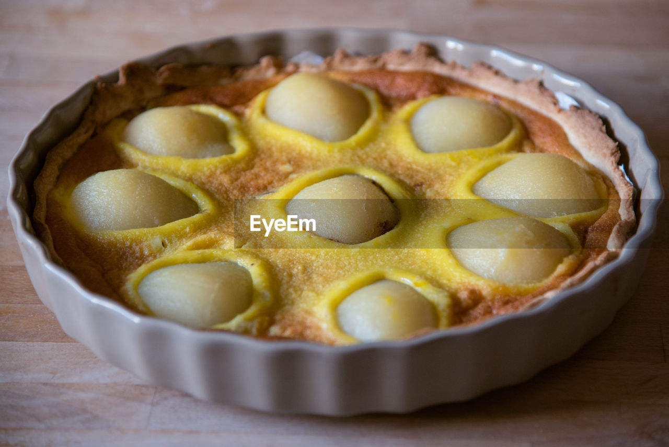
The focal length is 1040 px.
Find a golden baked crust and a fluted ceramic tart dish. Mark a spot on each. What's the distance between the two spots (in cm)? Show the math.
Golden baked crust: at (291, 165), depth ~ 46.6 cm
Fluted ceramic tart dish: at (383, 199), depth ~ 43.8 cm
Difference in the image plane ~ 4.3 cm
Depth difference = 46.6 - 43.8 = 2.8 cm
Straight-line distance = sqrt(difference in the image plane**2 + depth difference**2) = sqrt(4.3**2 + 2.8**2) = 5.1 cm
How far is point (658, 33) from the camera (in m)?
0.61
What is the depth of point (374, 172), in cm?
45.6
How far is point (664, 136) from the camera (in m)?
0.54
